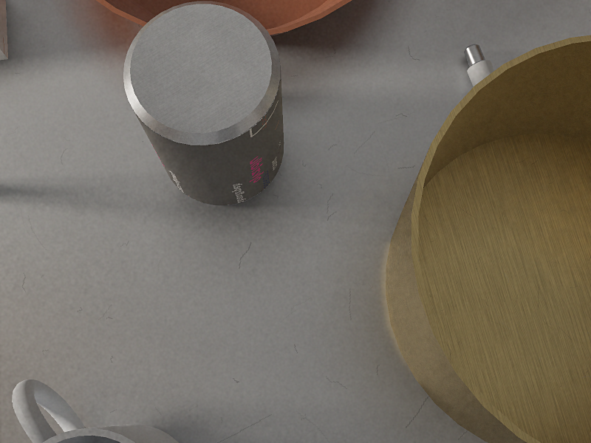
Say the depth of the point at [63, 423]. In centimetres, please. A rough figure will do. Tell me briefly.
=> 38 centimeters.
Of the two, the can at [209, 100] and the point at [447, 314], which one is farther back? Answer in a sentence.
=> The farther one is the point at [447, 314].
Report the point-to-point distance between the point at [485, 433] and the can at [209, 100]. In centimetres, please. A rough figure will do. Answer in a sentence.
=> The distance is about 21 centimeters.
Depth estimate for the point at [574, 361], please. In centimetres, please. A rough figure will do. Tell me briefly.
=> 41 centimeters from the camera.
